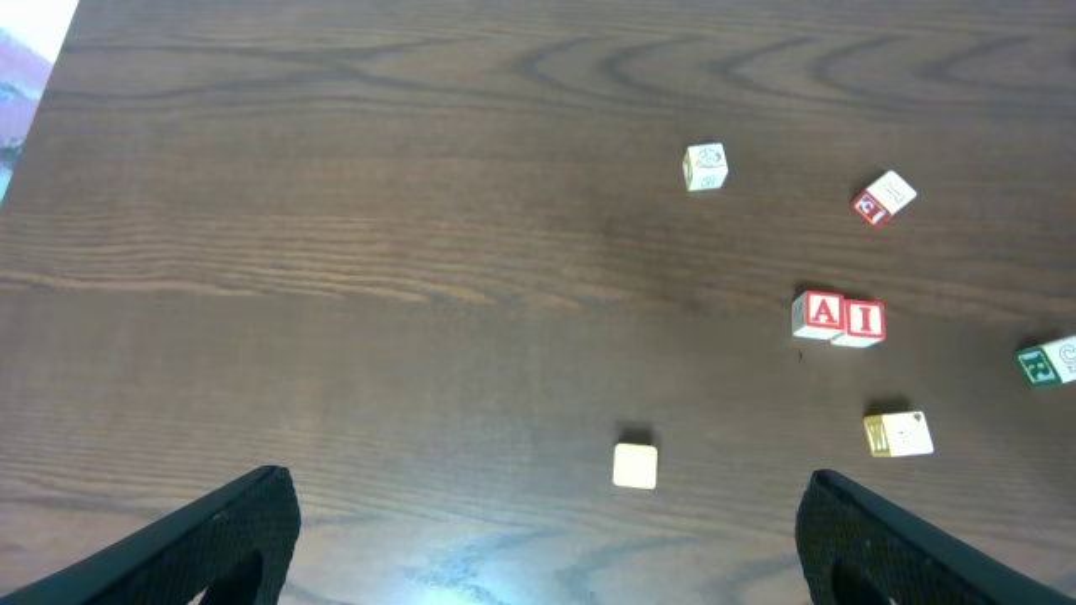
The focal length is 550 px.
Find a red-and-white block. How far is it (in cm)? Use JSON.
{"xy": [819, 305], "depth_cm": 42.5}
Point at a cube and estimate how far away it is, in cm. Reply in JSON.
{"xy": [703, 158], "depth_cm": 47.0}
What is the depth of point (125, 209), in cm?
53.7
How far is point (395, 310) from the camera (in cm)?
48.4
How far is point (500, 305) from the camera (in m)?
0.479
